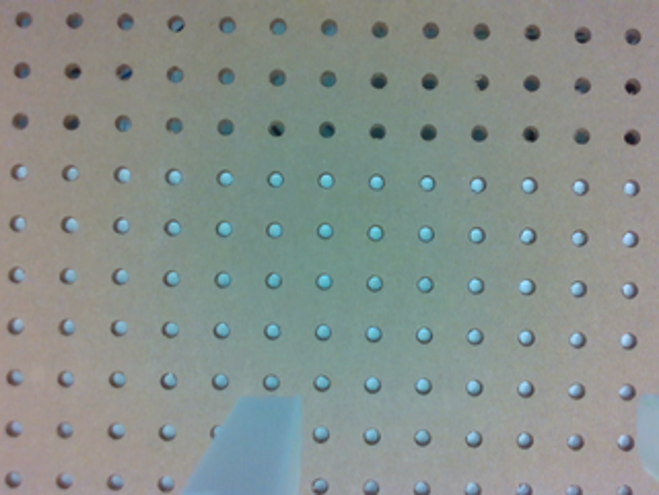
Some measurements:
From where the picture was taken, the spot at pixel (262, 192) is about 32 cm away.
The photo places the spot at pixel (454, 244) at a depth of 32 cm.
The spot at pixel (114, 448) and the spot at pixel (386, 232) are 17 cm apart.
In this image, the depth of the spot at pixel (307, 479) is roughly 32 cm.
